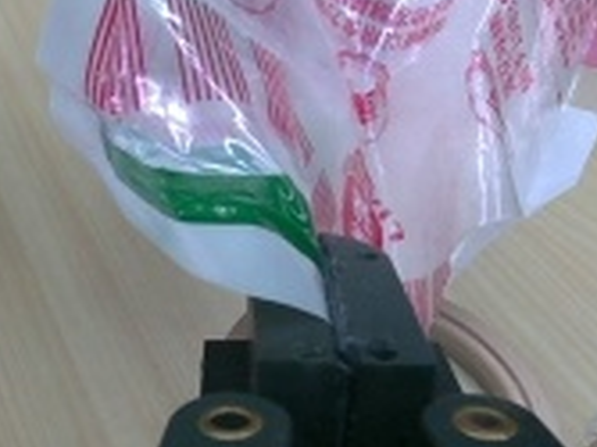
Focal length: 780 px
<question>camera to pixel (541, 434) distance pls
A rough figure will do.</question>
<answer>0.07 metres.</answer>
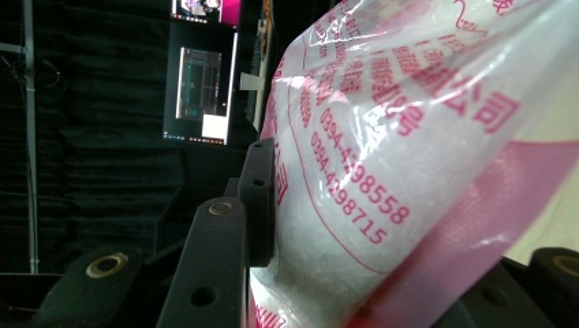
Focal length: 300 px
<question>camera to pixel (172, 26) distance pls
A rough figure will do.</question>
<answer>1.58 metres.</answer>
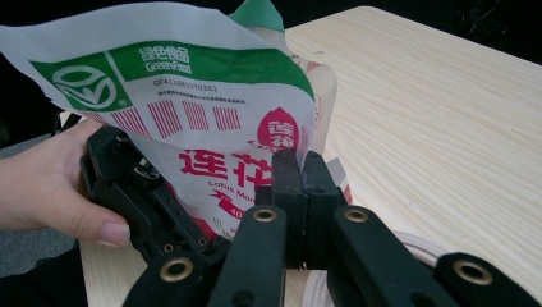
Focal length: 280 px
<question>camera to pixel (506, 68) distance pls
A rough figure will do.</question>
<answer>0.39 metres.</answer>
